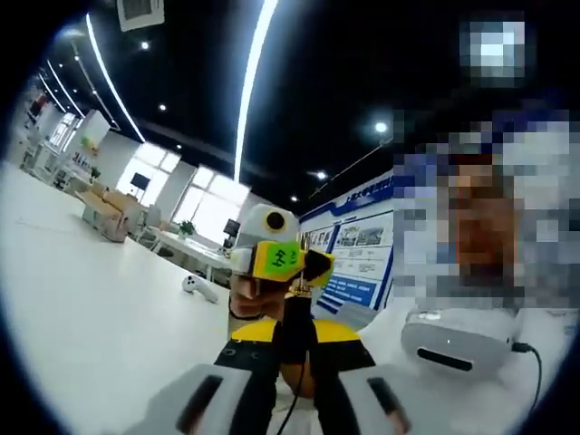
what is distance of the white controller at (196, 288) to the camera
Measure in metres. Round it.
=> 0.55 m
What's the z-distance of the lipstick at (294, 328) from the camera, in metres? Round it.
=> 0.10 m
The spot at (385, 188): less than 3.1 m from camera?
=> yes
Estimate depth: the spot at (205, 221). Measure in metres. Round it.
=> 4.38 m
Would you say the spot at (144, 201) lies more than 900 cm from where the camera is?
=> no
